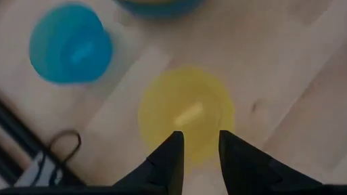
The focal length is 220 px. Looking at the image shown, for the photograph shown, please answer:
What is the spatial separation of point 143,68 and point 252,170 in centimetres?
28.5

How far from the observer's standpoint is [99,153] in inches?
13.08

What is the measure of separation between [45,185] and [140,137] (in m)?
0.151

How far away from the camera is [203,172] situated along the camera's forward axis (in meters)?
0.296

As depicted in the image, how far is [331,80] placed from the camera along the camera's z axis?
0.275 metres

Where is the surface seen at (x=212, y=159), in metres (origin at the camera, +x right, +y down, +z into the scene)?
(0.054, 0.085, 0.296)

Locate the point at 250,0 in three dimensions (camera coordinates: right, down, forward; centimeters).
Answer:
(11.1, -13.8, 31.1)

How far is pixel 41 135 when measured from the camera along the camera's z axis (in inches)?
14.10

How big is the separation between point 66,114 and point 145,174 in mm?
332

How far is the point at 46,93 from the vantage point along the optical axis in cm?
36.5

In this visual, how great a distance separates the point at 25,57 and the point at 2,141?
14.3cm

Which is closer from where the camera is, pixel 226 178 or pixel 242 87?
pixel 226 178

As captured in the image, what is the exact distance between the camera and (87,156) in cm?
33.6

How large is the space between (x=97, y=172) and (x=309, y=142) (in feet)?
0.982

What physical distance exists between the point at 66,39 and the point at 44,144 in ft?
0.562

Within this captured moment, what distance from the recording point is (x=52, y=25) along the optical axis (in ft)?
1.109

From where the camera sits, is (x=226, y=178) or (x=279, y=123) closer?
(x=226, y=178)

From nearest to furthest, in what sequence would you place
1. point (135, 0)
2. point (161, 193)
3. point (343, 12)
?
1. point (161, 193)
2. point (135, 0)
3. point (343, 12)

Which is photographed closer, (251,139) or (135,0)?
(135,0)

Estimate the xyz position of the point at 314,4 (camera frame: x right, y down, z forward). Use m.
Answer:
(0.193, -0.126, 0.291)

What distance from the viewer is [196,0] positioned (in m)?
0.281

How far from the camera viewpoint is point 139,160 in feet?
1.043

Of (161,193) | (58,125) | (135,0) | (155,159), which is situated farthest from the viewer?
(58,125)
